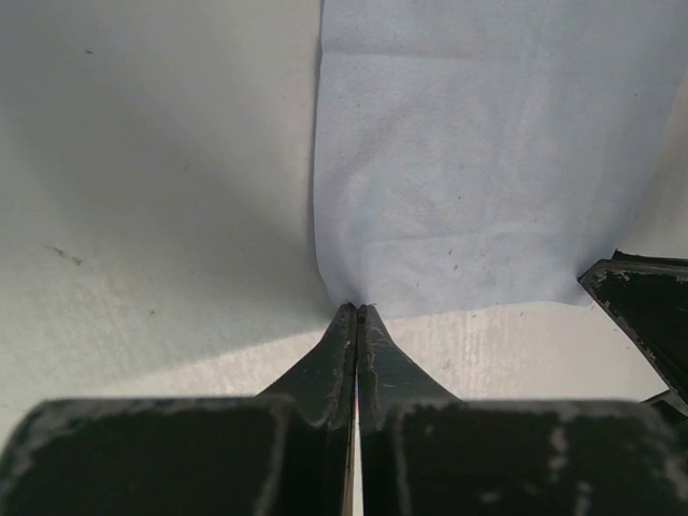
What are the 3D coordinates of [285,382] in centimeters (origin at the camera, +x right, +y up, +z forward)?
(-1.1, -2.3, 8.7)

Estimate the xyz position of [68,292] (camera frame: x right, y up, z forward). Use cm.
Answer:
(-6.9, -0.9, 11.8)

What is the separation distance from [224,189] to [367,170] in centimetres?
4.0

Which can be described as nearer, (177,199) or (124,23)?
(124,23)

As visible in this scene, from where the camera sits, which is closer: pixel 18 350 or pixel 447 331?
pixel 18 350

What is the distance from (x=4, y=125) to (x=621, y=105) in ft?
0.584

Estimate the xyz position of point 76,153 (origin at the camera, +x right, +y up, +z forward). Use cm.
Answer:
(-6.0, 2.3, 10.5)

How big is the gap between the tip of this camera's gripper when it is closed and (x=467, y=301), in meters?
0.047

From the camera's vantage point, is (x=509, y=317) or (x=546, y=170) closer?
(x=546, y=170)

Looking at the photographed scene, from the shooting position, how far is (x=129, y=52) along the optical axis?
0.100m

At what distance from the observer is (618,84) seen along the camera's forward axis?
151 mm

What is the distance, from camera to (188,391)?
0.475 feet

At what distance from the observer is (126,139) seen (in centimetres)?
10.8

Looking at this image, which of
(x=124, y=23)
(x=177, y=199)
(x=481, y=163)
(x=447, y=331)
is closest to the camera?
(x=124, y=23)

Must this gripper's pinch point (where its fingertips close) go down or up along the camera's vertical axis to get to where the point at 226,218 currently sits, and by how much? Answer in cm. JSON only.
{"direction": "up", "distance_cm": 2.9}

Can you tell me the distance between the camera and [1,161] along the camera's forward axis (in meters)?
0.101

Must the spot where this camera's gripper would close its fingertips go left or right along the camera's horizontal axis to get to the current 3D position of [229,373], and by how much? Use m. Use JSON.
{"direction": "left", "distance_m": 0.041}

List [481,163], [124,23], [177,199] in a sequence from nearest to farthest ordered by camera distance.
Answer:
[124,23] < [177,199] < [481,163]

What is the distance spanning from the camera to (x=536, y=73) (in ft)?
0.451

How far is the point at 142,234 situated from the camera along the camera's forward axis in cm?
11.8

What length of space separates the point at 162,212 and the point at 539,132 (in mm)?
117

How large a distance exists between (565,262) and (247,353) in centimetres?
12.6

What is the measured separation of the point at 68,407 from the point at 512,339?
0.183m

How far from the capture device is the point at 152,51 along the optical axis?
0.334 ft

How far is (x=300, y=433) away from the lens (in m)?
0.041

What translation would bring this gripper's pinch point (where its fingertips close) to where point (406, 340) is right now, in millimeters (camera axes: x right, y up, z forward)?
(19, -12, 20)

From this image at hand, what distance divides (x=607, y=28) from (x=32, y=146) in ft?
0.530
